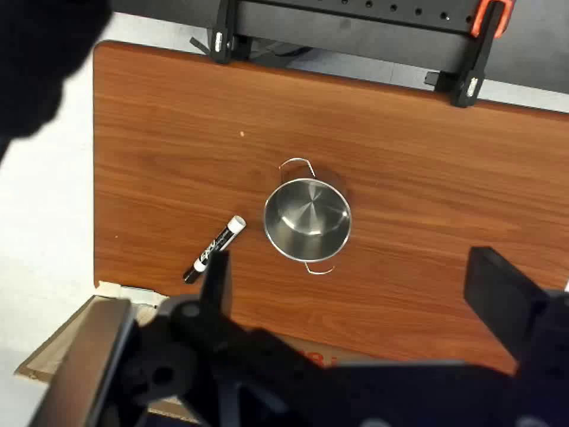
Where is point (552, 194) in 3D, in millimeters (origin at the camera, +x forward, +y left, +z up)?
(478, -290, 21)

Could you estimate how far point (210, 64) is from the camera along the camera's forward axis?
1.590 ft

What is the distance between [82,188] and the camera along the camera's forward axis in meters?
1.376

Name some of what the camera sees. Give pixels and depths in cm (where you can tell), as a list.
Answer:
- marker [216,245]
- pot [307,219]: 52.0 cm

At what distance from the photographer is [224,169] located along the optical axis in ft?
1.721

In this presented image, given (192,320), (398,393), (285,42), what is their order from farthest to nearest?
(285,42)
(192,320)
(398,393)

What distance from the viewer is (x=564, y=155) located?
0.464 m

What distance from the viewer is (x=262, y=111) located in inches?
19.43

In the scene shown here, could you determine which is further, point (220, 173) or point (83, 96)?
point (83, 96)

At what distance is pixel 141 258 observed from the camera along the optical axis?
58.9cm

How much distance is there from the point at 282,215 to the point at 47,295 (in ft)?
4.605

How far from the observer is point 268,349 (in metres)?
0.092

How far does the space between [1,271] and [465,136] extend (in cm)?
168.8

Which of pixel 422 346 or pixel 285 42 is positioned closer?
pixel 285 42

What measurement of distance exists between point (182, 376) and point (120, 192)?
488 mm

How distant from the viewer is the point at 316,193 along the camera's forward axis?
507 millimetres

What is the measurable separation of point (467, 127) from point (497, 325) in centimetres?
37.1

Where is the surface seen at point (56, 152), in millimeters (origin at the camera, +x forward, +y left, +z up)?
(1347, 712, 192)
